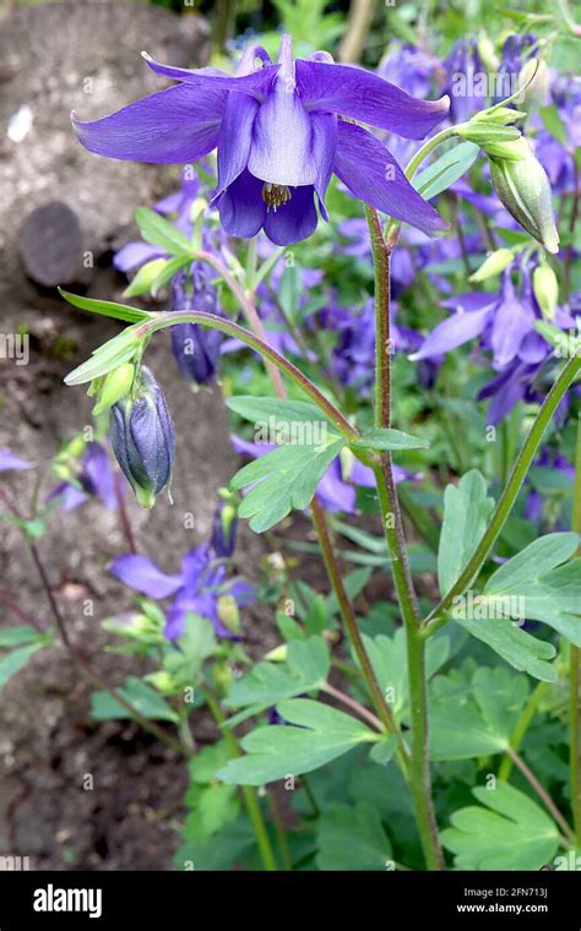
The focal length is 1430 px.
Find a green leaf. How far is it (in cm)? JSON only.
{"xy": [296, 744], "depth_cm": 28.8}
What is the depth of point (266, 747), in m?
0.290
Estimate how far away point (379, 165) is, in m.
0.224
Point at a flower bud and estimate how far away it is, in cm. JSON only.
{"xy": [144, 439], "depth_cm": 24.2}
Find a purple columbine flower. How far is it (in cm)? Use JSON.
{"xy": [278, 139], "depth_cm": 21.8}
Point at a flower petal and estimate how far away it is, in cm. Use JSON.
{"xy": [367, 98], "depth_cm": 21.7}
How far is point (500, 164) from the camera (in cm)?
23.5
